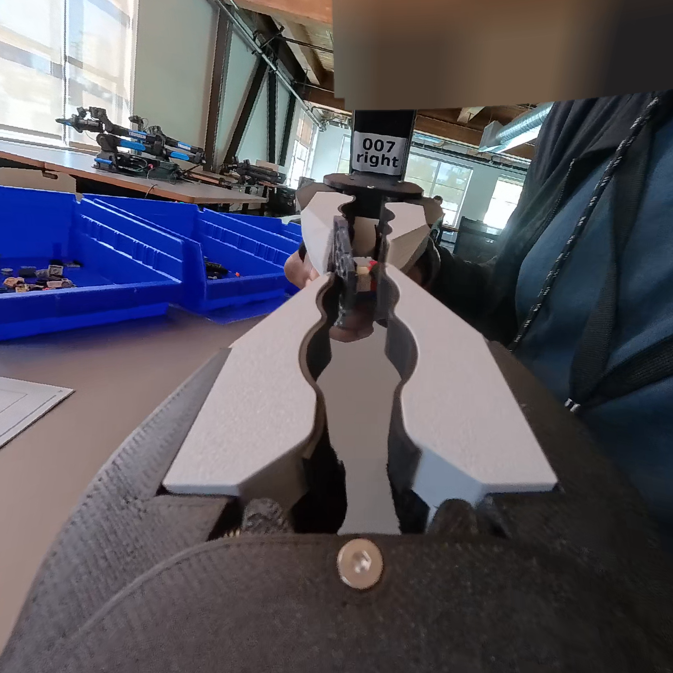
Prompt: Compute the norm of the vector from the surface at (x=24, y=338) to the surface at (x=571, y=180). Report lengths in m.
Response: Roughly 0.51 m.

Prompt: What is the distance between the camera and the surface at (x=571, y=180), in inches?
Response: That's 10 in.

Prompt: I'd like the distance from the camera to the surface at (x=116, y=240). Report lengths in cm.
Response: Close to 55 cm.

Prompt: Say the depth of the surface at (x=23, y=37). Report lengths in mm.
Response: Roughly 2782 mm from the viewpoint.

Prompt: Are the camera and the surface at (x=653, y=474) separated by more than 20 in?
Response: no

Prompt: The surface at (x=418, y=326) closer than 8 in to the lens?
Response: yes

